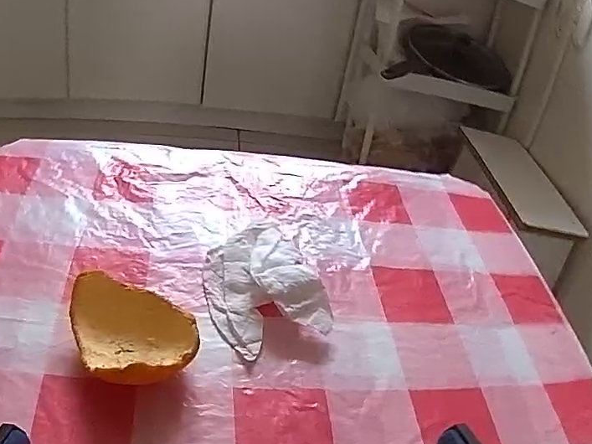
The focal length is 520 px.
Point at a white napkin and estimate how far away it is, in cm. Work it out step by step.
Location: (259, 265)
Opposite edges: (210, 309), (314, 271)
Size in pixels = √((314 − 210)² + (309 − 271)²) = 111 px
Real size ≈ 7.2 cm
Depth = focal length × real size / size in pixels = 520 × 7.2 / 111 = 33.7 cm
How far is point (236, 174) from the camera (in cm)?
45.0
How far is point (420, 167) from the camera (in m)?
1.18
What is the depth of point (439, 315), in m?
0.35
